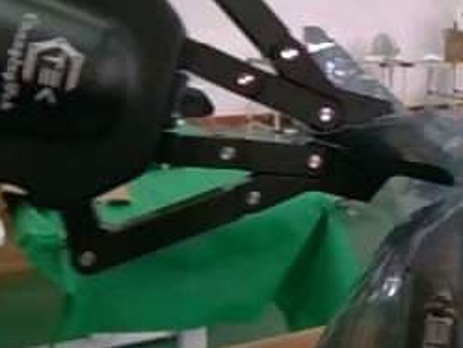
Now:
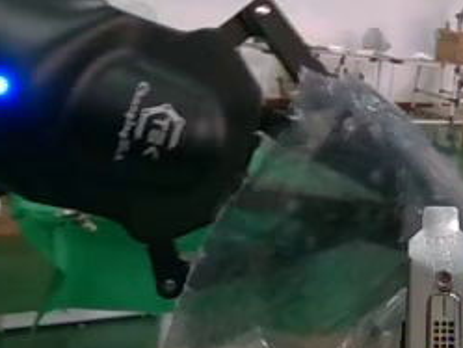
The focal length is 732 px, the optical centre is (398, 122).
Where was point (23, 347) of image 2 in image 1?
out of view
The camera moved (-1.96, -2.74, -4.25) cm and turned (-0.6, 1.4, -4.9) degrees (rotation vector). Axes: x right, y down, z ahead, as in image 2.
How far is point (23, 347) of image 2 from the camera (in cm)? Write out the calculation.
Match in image 1: out of view, so can't triangulate
Depth ≈ 217.1 cm
